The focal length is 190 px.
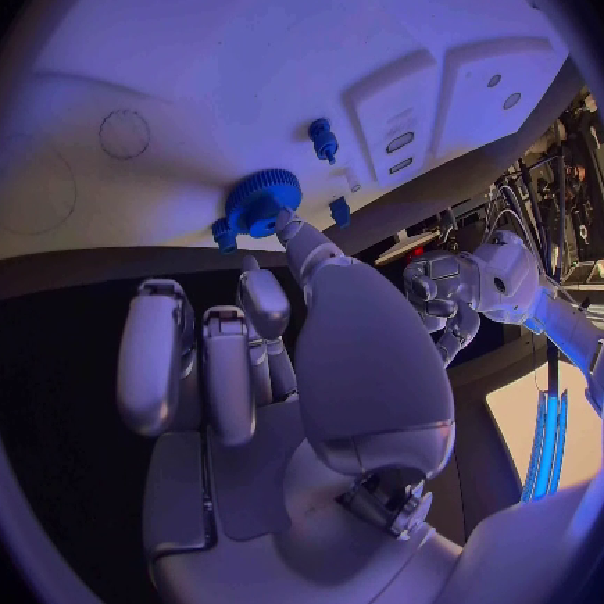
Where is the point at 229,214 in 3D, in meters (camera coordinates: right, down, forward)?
(-0.052, -0.050, 0.123)

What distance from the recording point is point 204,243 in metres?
0.168

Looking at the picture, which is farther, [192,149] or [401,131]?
[401,131]

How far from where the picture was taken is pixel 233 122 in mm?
70

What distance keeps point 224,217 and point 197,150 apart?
2.69 inches

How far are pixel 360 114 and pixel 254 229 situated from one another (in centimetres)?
9.6

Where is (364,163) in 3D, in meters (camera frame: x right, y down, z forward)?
(0.055, -0.097, 0.141)

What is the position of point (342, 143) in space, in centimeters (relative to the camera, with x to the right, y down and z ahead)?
(2.8, -8.9, 11.1)

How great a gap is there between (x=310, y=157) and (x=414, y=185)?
19.8 centimetres

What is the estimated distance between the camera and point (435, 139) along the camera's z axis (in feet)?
0.384

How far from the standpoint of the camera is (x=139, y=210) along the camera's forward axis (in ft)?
0.282

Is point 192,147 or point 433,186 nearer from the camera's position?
point 192,147

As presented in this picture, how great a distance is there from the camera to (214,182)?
0.335ft

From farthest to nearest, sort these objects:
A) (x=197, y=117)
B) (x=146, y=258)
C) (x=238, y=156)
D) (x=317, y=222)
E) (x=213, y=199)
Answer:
(x=317, y=222), (x=146, y=258), (x=213, y=199), (x=238, y=156), (x=197, y=117)

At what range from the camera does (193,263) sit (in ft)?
0.712

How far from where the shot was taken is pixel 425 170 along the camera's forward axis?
173 millimetres

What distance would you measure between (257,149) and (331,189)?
0.094m

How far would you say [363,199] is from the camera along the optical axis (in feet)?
0.696

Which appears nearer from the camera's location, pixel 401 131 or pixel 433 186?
pixel 401 131

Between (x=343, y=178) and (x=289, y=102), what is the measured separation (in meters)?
0.097

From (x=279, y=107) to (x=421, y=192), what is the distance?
0.962ft

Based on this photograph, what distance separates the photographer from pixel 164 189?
85 mm

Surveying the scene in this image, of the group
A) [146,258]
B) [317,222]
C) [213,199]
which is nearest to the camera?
[213,199]
